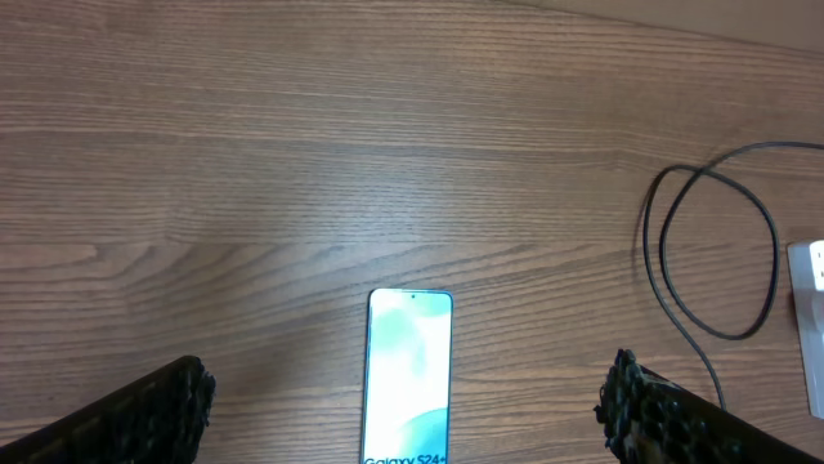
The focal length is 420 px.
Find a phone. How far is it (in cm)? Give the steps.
Position in the image: (410, 313)
Edge pixels: (365, 375), (449, 378)
Size in the image = sqrt((449 - 365)**2 + (378 - 375)**2) = 84 px
Actual size ~ 7.4 cm
Distance from the camera = focal length * actual size / size in the image = 420 * 7.4 / 84 = 37.0 cm
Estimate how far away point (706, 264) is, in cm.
47.2
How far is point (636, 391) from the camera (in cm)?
8.7
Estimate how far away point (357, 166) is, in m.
0.38
